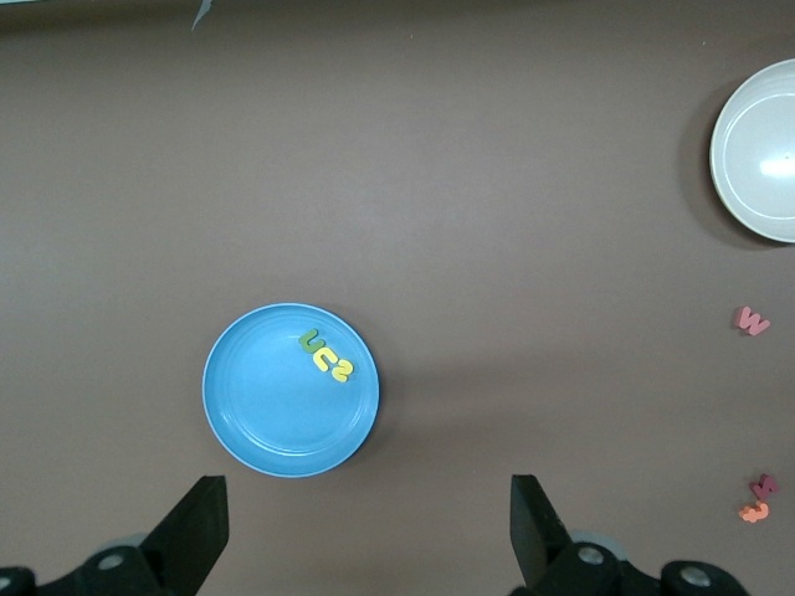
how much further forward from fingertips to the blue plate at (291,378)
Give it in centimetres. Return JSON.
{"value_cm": 38.6}
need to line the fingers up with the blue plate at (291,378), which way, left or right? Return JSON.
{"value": "left"}
